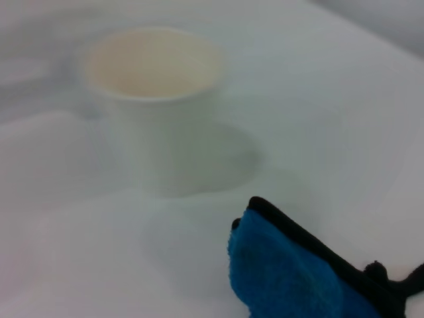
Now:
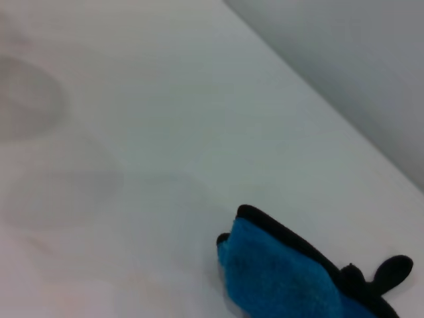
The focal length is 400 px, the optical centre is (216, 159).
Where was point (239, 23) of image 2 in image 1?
[362, 29]
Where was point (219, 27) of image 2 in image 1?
[345, 39]
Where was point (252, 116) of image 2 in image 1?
[407, 116]
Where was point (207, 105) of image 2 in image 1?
[361, 114]
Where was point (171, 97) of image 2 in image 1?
[327, 114]
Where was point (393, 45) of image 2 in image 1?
out of view
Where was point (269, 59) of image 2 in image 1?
[402, 56]
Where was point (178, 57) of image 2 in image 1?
[319, 77]
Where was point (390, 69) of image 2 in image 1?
out of view
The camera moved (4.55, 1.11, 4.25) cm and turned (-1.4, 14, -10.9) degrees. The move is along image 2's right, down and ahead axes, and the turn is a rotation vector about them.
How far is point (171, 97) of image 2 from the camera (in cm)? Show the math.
Same point in image 1: (327, 114)
Lens distortion: small
With the camera's turn undone = (327, 114) rotated by (1.4, -14, 10.9) degrees = (234, 118)
Disparity in x = 234 - 171 = 63 px
Pixels from centre = 234 - 216 = 18 px
Depth = (focal length * move right - pixels from centre * move ahead) / disparity = (400 * 4.55 - 18 * 4.25) / 63 = (1820 - 76.5) / 63 = 1743.5 / 63 = 27.7 cm
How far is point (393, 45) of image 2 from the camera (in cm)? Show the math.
Same point in image 1: out of view, so can't triangulate
Estimated depth ~ 30.0 cm
